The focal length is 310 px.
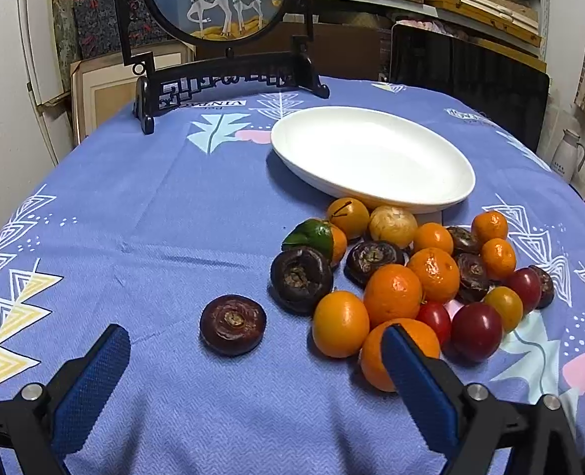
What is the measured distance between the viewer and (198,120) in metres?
0.49

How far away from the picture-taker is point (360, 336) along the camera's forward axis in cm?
17.2

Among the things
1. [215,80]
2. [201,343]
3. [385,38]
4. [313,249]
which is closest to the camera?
[201,343]

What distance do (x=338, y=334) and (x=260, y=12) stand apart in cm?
61.2

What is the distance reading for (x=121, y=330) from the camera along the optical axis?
9.8 cm

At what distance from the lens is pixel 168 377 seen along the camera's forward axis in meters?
0.16

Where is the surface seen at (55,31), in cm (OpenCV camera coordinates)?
(-111.4, -104.0, 90.3)

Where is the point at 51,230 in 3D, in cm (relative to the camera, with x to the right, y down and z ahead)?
(-24.9, -0.8, 24.9)

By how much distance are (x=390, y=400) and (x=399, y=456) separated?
1.45 inches

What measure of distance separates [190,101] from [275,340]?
52.4cm

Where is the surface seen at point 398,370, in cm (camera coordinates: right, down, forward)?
(3.8, 4.6, 9.7)

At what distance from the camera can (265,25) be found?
52.2 cm

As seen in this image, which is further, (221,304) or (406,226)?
(406,226)

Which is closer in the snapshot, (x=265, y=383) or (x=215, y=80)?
(x=265, y=383)

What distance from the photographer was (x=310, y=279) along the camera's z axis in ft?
0.66

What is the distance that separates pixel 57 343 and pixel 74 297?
0.04m

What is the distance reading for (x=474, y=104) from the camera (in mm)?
1220

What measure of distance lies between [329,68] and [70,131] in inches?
53.51

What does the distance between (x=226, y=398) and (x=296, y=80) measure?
2.216 feet

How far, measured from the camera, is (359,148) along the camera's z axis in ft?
1.34

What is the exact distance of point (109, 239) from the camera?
0.824 ft

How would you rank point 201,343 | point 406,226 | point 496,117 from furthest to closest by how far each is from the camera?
point 496,117, point 406,226, point 201,343

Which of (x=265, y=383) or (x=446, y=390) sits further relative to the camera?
(x=265, y=383)
